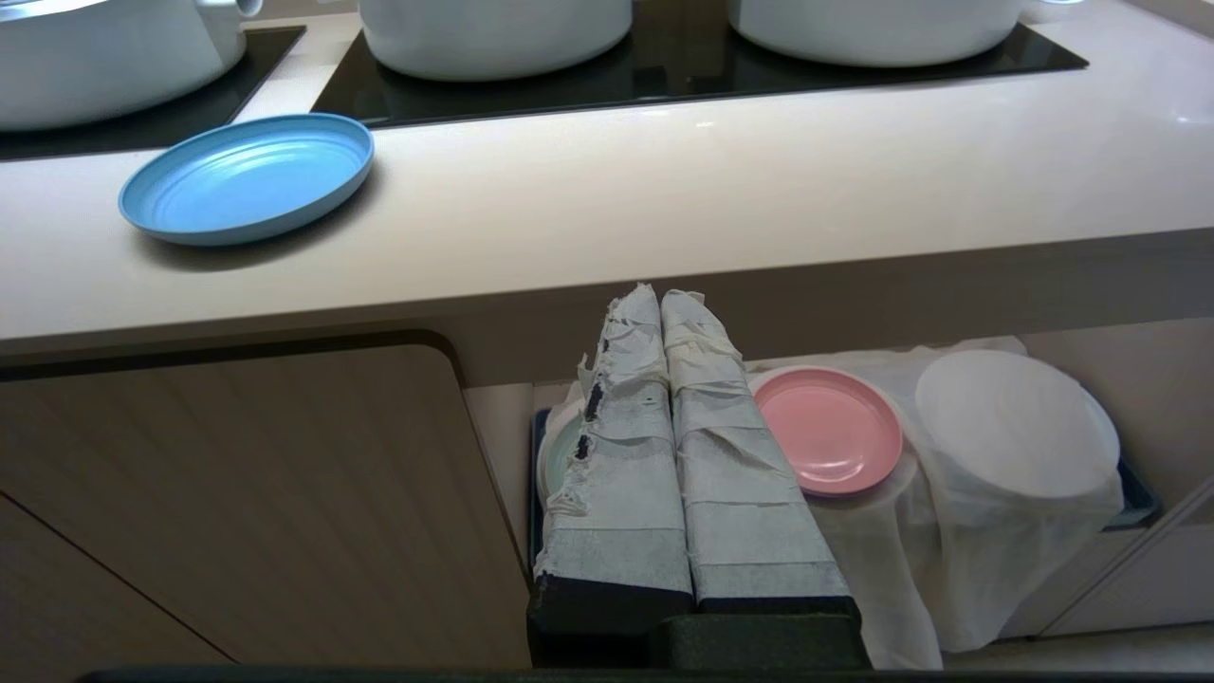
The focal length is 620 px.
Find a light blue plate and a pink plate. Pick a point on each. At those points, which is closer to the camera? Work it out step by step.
Light blue plate: pixel (247, 177), depth: about 53.2 cm
Pink plate: pixel (827, 431), depth: about 80.7 cm
Depths: 53.2 < 80.7
Closer to the camera: light blue plate
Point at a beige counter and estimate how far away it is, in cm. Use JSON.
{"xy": [665, 210], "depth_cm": 46.8}
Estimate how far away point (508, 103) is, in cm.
62.1
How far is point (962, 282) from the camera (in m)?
0.436
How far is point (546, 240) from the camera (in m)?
0.447
